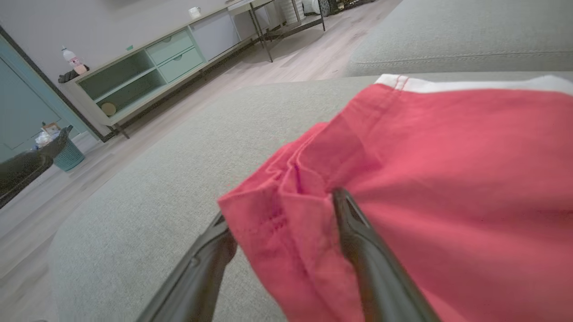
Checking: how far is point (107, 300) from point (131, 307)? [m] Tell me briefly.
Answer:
Just about 0.04 m.
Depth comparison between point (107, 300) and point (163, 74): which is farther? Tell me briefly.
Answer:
Point (163, 74).
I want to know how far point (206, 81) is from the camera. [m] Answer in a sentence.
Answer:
Point (206, 81) sits about 2.21 m away.
